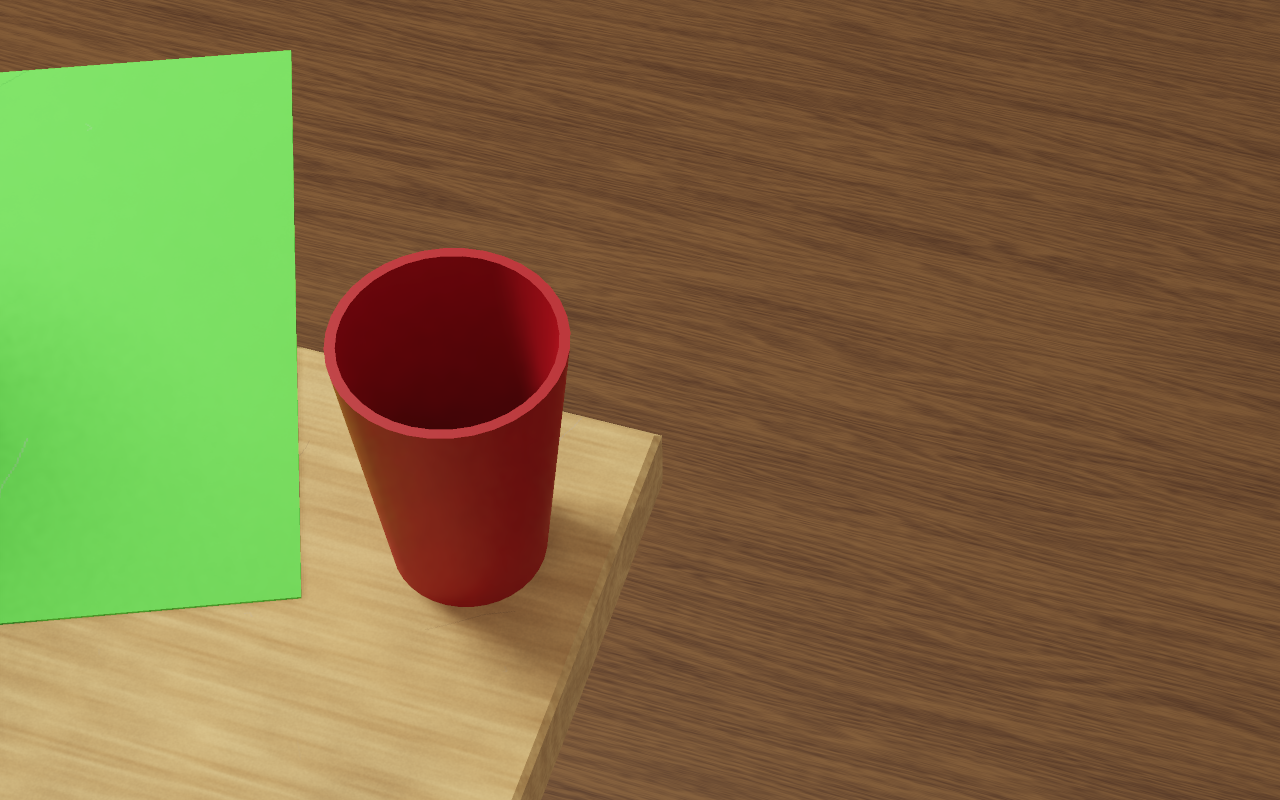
Query: Hey, which is nearer the camera, the cup at <449, 374> or the spot at pixel <106, 116>?
Result: The cup at <449, 374>.
Query: Hey, which is nearer the camera, the spot at pixel <559, 405> or the spot at pixel <982, 119>?
Result: The spot at pixel <559, 405>.
Query: Depth of the spot at pixel <521, 553> from the viewer? [mm]
Result: 725mm.
Query: Quick one: depth of the spot at pixel <490, 569>? [mm]
Result: 723mm.
Query: How far is the spot at pixel <381, 375> from where the picture was taken? [mm]
Result: 715mm.
Query: Range to the spot at pixel <370, 275>? [mm]
Result: 693mm.
